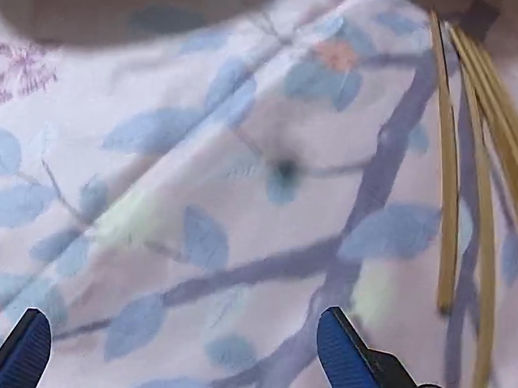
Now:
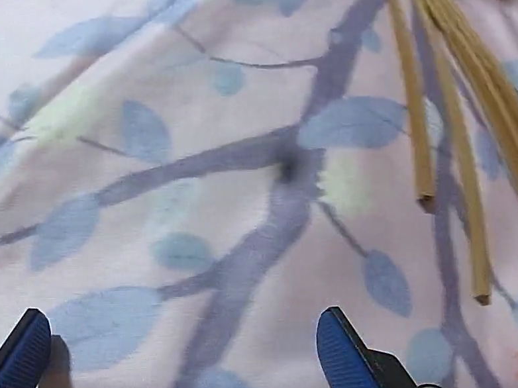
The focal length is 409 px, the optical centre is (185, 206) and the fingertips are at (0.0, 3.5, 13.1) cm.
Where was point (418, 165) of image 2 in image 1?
[443, 274]
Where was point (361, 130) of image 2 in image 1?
[396, 239]
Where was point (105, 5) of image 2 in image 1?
[165, 93]
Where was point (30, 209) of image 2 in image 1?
[103, 305]
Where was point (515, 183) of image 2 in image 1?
out of view
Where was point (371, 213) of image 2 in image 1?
[394, 321]
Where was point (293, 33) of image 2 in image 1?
[344, 133]
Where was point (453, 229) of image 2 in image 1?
[464, 333]
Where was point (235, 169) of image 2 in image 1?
[281, 279]
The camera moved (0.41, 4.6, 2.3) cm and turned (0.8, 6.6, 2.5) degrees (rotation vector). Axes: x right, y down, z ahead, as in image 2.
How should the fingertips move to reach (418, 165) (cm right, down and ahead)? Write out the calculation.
Same point in image 1: (443, 274)
Lens distortion: too large to triangulate
Estimated depth ≈ 15.1 cm
Right of the camera ≈ 9.8 cm
Down from the camera ≈ -1.7 cm
Offset = (right, down, depth) − fingertips = (9.8, -1.7, 15.1) − (0.0, 3.5, 13.1) = (9.8, -5.2, 2.0) cm
Between the fingers? no
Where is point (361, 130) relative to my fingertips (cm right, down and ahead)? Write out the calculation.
Same point in image 1: (396, 239)
Lens distortion: too large to triangulate
Estimated depth ≈ 15.8 cm
Right of the camera ≈ 7.4 cm
Down from the camera ≈ -3.2 cm
Offset = (right, down, depth) − fingertips = (7.4, -3.2, 15.8) − (0.0, 3.5, 13.1) = (7.4, -6.7, 2.7) cm
Between the fingers? no
